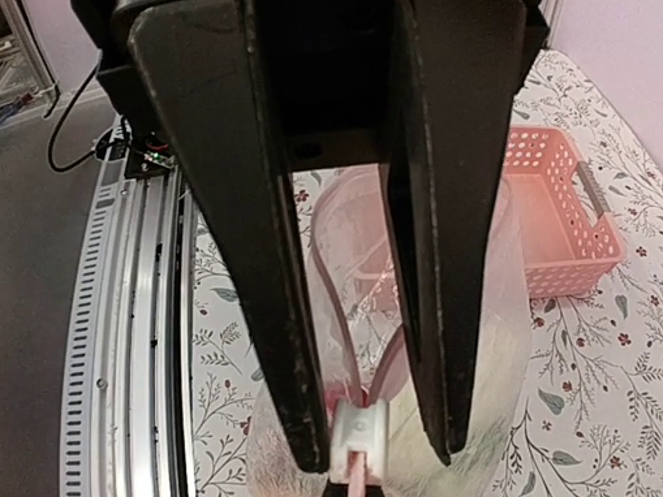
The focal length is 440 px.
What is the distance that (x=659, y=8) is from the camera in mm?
491

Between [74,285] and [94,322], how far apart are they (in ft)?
0.221

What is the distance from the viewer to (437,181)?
63mm

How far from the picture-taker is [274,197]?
0.062 metres

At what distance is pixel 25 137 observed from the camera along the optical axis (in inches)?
26.99

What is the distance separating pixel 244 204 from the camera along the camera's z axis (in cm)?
6.2

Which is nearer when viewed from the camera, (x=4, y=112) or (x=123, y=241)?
(x=123, y=241)

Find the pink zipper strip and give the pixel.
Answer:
(334, 312)

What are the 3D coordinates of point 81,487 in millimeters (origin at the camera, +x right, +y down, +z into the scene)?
(-251, 234, 349)

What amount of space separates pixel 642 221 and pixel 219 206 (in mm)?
639

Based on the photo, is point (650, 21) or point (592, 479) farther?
point (650, 21)

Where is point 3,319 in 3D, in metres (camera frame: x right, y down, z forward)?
(-0.426, 0.088, 0.463)

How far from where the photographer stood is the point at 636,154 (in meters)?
0.597

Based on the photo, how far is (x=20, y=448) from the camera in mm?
368

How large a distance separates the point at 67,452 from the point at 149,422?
103 millimetres

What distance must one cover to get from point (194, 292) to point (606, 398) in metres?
0.462

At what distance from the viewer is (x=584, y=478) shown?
33.8 cm

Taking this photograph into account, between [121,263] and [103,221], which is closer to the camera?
[121,263]
